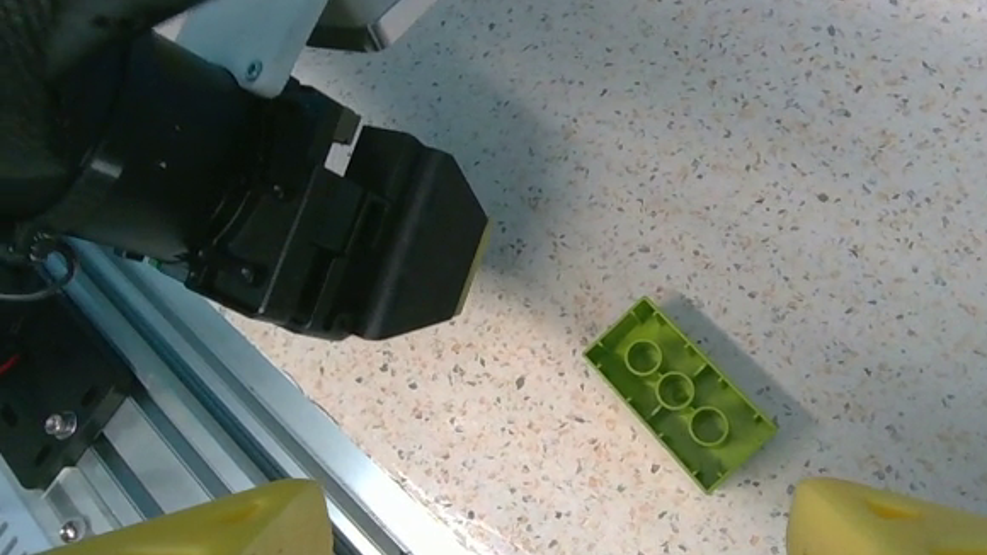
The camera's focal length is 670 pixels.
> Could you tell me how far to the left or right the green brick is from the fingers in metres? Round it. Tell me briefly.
0.05 metres right, roughly.
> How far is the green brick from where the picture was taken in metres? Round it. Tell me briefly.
Estimated at 0.22 metres.
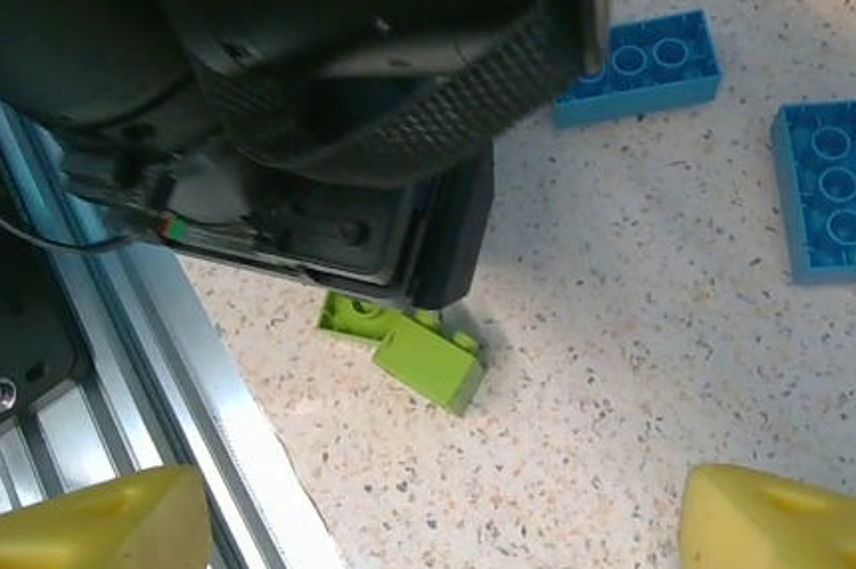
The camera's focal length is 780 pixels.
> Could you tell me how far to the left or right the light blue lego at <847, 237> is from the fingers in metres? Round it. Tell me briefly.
0.14 metres right, roughly.
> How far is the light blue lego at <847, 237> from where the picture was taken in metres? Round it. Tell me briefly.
Estimated at 0.27 metres.
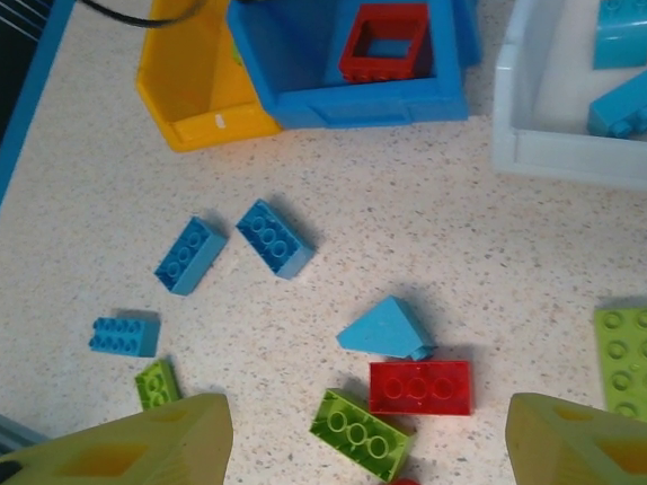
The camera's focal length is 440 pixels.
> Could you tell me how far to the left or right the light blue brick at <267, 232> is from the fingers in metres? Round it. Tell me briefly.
0.08 metres left, roughly.
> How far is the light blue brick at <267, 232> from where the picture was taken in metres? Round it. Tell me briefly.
Estimated at 0.35 metres.
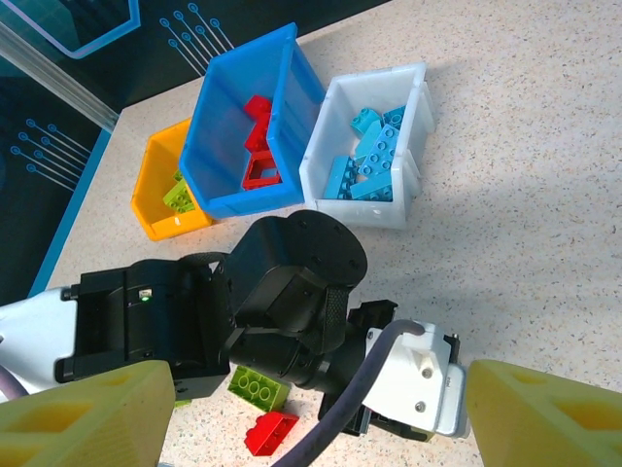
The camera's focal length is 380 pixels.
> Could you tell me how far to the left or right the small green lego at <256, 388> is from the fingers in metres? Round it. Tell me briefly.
0.06 metres left, roughly.
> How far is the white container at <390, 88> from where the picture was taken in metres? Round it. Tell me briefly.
Estimated at 0.45 metres.
